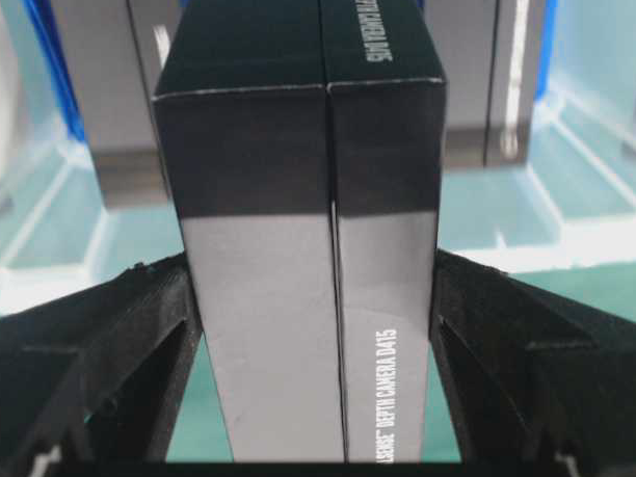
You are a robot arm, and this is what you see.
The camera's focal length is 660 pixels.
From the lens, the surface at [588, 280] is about 496 mm away.
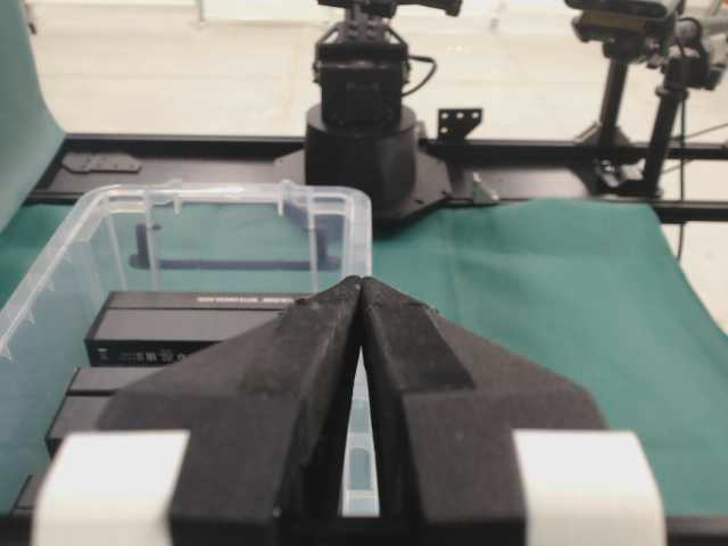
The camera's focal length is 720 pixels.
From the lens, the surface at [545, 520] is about 69 mm away.
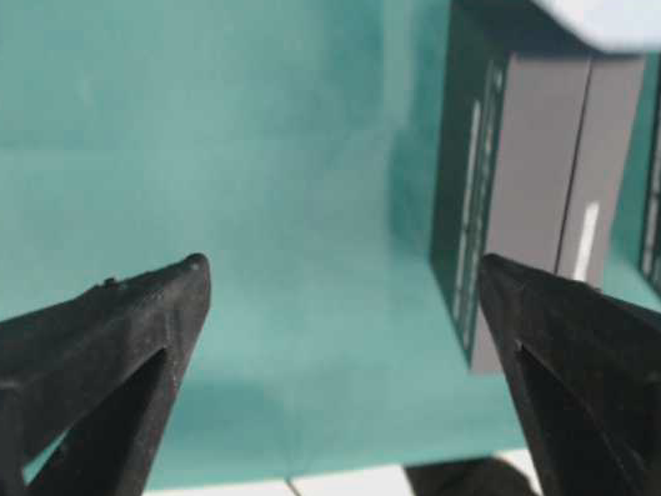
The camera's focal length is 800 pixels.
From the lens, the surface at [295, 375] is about 448 mm away.
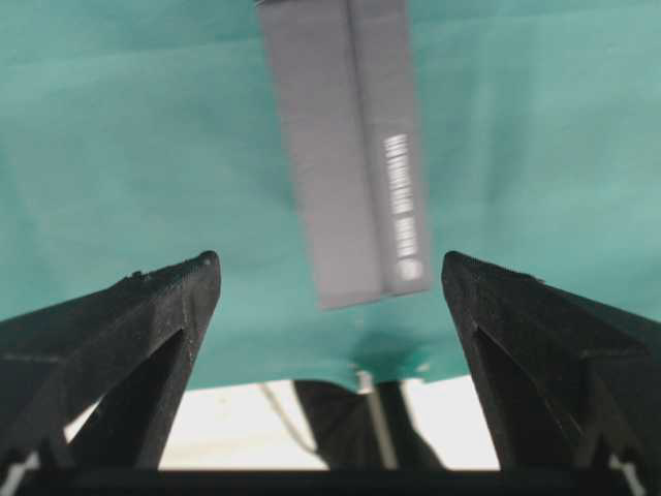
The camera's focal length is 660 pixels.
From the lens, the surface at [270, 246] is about 389 mm away.
